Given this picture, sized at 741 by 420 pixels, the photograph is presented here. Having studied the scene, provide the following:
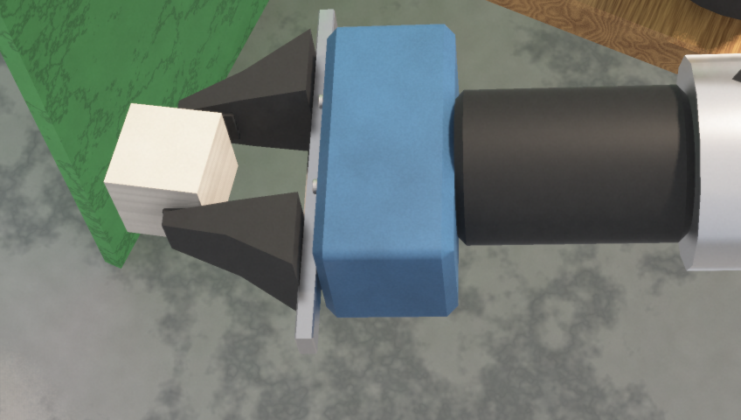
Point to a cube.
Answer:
(169, 164)

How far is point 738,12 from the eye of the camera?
0.668 meters

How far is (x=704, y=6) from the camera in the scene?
0.674m

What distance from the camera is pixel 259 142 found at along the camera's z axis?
0.490m

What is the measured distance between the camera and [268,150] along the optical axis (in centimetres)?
154.7

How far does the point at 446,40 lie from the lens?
0.464m

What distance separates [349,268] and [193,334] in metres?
1.058

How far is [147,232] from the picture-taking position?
478 millimetres

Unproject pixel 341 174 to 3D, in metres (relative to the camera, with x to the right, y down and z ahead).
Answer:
(-0.009, -0.011, 0.439)

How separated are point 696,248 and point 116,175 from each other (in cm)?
19.1

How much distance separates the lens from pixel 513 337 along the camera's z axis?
146.6 cm

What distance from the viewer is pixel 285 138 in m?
0.487

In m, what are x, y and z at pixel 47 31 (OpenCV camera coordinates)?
(-0.255, -0.141, 1.077)

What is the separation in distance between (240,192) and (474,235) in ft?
3.590

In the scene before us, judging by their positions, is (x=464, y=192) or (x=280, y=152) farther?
(x=280, y=152)

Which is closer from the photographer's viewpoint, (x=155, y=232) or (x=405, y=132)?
(x=405, y=132)

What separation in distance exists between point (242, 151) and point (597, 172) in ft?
3.732

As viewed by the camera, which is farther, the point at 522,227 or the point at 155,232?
the point at 155,232
